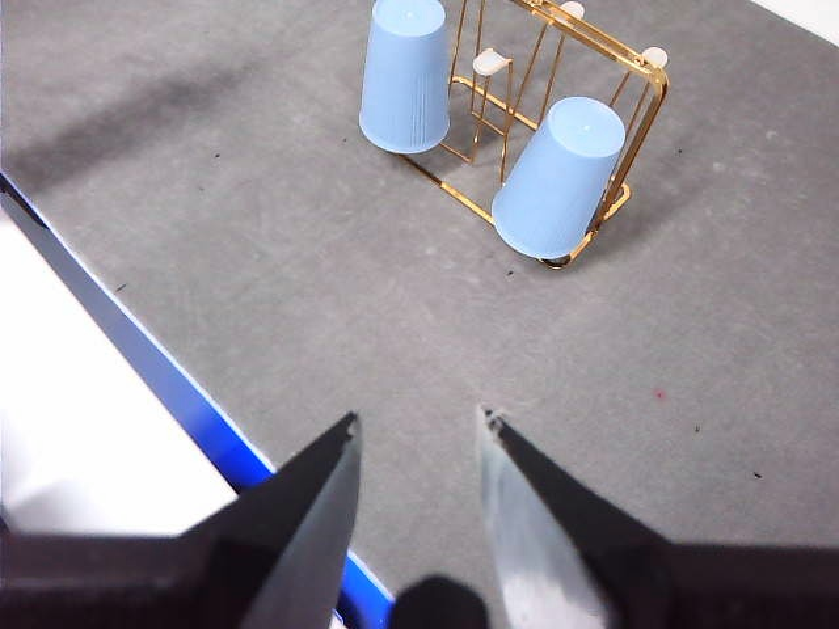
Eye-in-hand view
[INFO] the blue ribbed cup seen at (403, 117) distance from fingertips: 0.407m.
